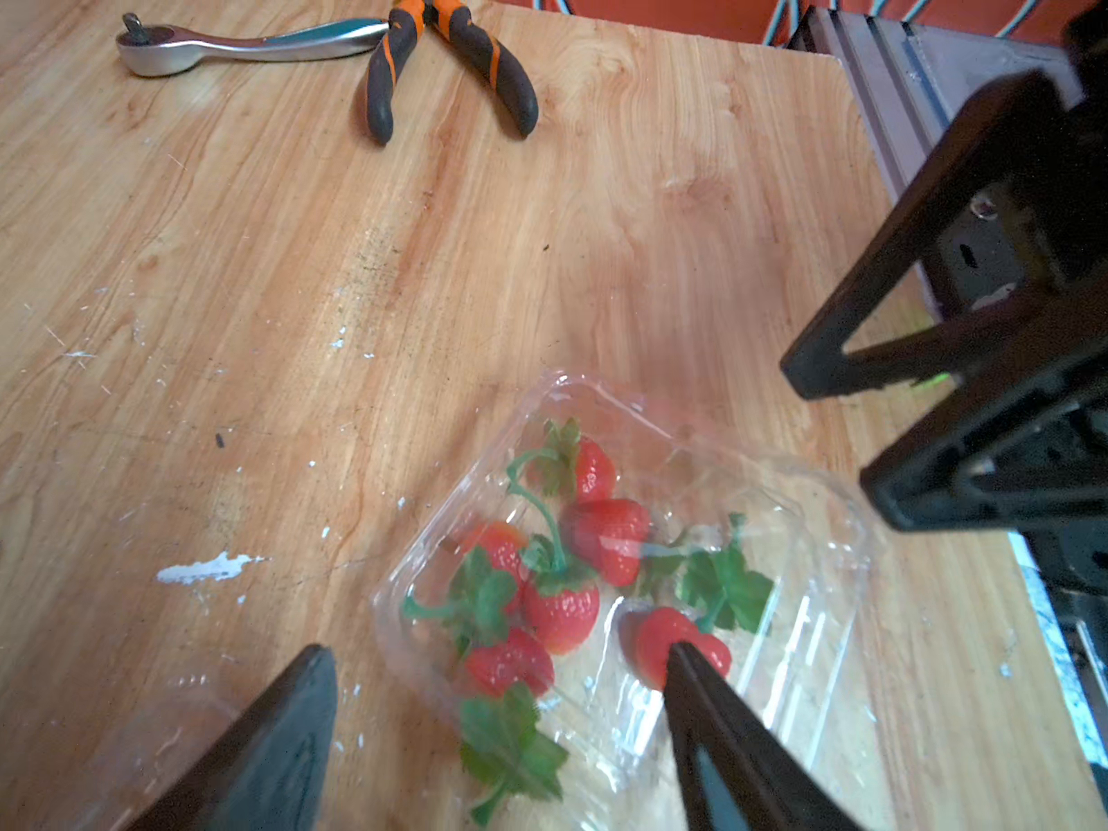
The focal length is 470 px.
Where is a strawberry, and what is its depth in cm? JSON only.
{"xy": [514, 662], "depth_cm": 14.7}
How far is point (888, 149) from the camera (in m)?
0.298
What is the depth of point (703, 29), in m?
0.399
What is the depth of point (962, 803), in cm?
14.2
